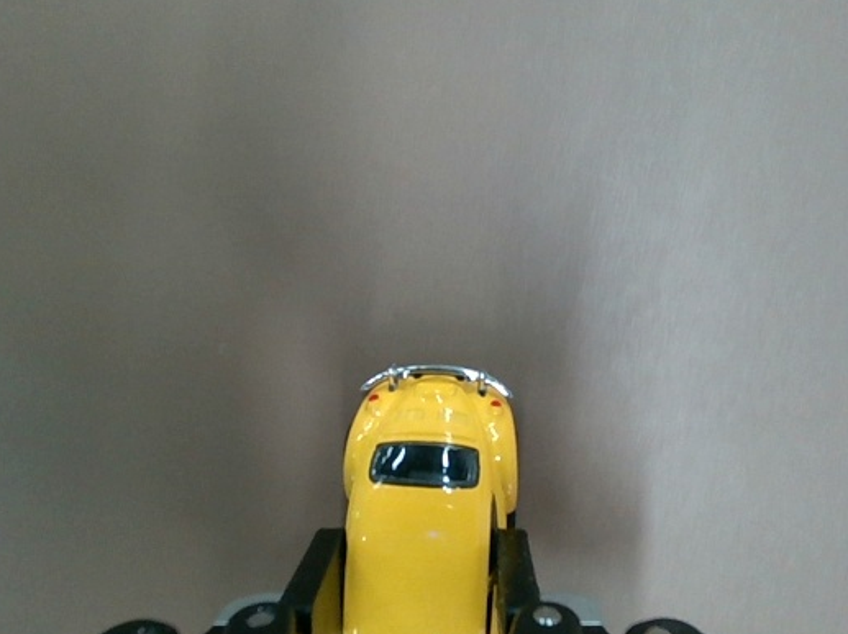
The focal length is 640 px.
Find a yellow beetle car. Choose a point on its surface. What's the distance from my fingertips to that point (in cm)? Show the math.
Where the fingertips would meet: at (419, 564), depth ≈ 16.4 cm
Yellow beetle car: at (430, 449), depth ≈ 14.9 cm
Ahead = object depth - fingertip depth = 14.9 - 16.4 = -1.5 cm
Right of the fingertips ≈ 0.4 cm
Down from the fingertips ≈ -3.3 cm
Distance = √(ahead² + right² + down²) = √((-1.5)² + 0.4² + (-3.3)²) = 3.6 cm
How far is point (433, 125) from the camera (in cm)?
17.5
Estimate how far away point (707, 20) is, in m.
0.17
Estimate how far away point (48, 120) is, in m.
0.19
